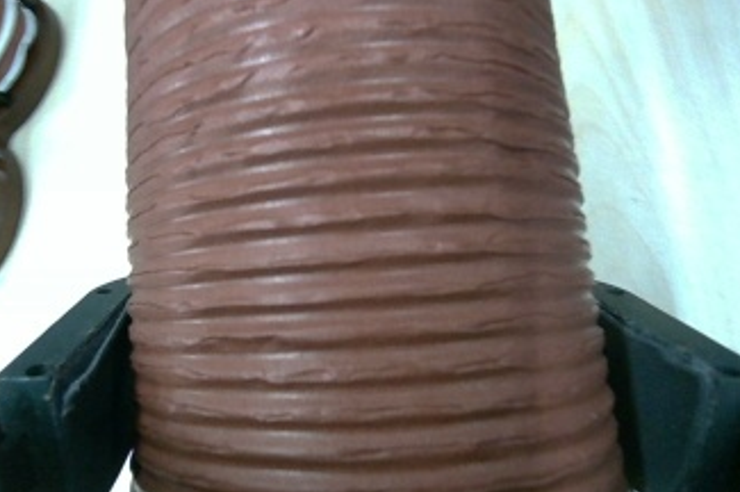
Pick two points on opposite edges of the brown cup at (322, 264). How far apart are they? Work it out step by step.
Real size ≈ 6.4 cm
Edge pixels: (133, 267), (586, 261)
Apparent size = √((586 − 133)² + (267 − 261)²) = 453 px
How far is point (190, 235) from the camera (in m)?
0.06
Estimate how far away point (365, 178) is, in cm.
5.5
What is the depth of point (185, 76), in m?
0.06
